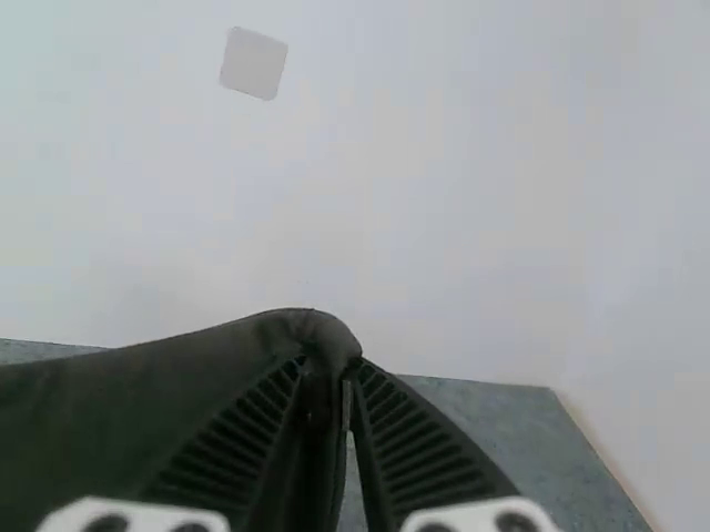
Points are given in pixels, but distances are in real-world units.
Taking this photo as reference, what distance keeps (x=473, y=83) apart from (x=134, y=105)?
36.0cm

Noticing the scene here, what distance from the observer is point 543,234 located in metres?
0.673

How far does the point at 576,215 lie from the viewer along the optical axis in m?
0.667

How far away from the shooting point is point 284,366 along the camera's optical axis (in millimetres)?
116

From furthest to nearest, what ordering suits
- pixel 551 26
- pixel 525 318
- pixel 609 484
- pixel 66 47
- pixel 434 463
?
pixel 525 318 > pixel 609 484 > pixel 551 26 > pixel 66 47 > pixel 434 463

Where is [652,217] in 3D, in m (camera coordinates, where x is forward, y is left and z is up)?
(0.672, -0.384, 0.065)

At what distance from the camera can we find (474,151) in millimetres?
597

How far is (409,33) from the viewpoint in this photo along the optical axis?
1.711 ft

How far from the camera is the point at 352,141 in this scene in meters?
0.569

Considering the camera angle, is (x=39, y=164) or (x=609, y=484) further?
(x=609, y=484)

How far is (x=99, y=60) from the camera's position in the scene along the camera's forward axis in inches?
19.16

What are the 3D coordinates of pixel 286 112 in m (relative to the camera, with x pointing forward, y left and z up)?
(0.541, 0.086, 0.167)

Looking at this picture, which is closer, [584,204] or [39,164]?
[39,164]

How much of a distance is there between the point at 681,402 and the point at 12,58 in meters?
0.812

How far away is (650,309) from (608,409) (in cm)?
15.9

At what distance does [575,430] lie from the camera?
2.264 ft

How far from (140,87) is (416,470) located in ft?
1.727

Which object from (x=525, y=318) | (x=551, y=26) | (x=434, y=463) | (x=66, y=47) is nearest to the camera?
(x=434, y=463)

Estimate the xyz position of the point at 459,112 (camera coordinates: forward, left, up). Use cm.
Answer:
(57.2, -10.7, 17.6)

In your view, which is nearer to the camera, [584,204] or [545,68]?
[545,68]

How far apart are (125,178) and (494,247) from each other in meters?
0.456

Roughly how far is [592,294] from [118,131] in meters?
0.657

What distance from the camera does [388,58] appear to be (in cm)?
53.1
